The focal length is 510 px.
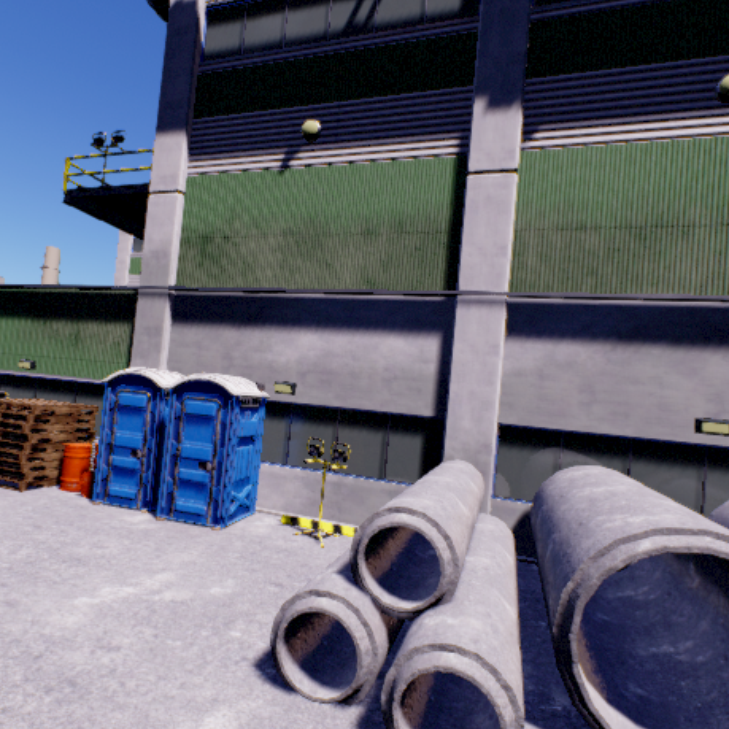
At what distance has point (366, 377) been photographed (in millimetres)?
11142

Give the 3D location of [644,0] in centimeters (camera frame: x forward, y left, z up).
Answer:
(1040, -527, 692)

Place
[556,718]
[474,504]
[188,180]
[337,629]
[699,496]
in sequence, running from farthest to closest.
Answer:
[188,180]
[699,496]
[474,504]
[337,629]
[556,718]

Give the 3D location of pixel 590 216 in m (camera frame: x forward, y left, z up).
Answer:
(10.28, -4.28, 2.82)

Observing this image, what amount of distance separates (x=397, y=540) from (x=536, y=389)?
5116mm

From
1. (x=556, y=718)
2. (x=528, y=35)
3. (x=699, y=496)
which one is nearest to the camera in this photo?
(x=556, y=718)

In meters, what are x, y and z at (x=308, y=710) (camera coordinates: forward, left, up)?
(4.35, 0.50, -3.05)

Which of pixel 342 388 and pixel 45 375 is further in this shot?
pixel 45 375

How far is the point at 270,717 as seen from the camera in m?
4.19

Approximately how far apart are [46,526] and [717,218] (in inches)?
517

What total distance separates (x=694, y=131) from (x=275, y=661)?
11137 mm

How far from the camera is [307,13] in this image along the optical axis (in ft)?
41.0

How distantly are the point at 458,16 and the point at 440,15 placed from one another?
0.40 meters

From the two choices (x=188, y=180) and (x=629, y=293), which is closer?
(x=629, y=293)

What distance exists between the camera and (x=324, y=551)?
8.95 metres

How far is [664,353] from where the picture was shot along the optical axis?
973cm

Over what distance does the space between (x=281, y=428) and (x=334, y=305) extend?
3.07 metres

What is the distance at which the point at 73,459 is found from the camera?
1122cm

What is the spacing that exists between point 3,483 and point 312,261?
8943 millimetres

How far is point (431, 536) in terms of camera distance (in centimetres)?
475

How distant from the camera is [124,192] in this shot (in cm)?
1342

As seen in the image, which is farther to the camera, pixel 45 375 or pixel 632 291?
pixel 45 375

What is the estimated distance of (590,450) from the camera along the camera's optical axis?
10.0m
